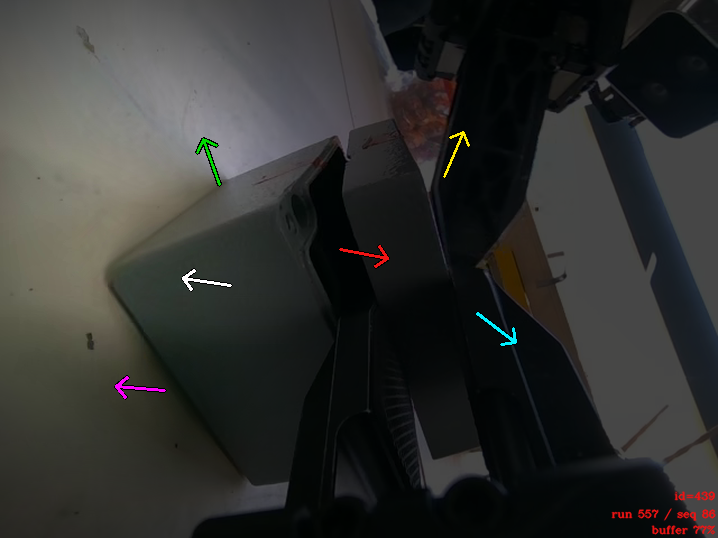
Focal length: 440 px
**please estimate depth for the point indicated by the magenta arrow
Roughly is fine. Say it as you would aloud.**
eight centimetres

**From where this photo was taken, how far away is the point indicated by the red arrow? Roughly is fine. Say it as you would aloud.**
eight centimetres

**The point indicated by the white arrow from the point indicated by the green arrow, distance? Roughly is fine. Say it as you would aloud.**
seven centimetres

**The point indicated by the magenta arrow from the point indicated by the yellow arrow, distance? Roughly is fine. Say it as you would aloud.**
ten centimetres

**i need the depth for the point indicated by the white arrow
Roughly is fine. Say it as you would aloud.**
nine centimetres

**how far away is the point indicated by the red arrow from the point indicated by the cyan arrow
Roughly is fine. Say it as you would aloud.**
three centimetres

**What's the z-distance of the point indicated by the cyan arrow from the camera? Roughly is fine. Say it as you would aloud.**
seven centimetres

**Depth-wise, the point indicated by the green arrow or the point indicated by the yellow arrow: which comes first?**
the point indicated by the yellow arrow

